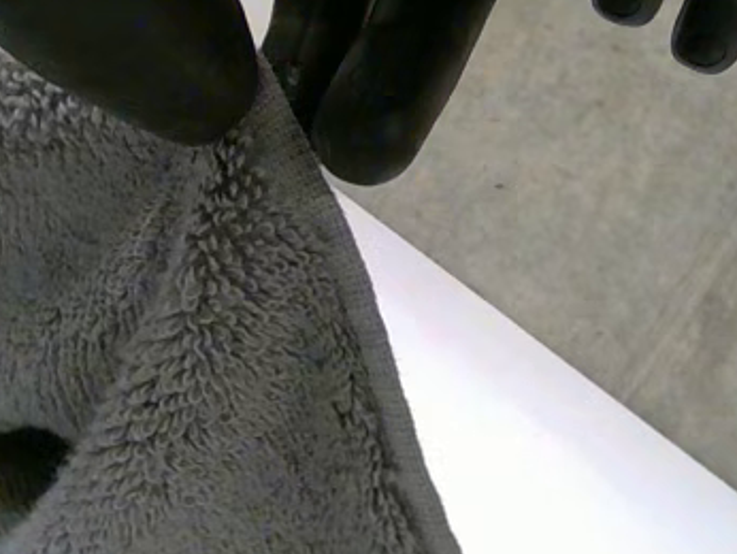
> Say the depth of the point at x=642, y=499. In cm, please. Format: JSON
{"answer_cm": 55.5}
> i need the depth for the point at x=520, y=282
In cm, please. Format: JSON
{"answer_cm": 78.8}
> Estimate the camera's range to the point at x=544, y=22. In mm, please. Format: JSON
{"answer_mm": 782}
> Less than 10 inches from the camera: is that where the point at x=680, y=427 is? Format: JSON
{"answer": false}
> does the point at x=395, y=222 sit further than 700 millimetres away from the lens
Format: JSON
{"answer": true}
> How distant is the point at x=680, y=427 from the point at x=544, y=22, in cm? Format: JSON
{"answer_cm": 38.5}
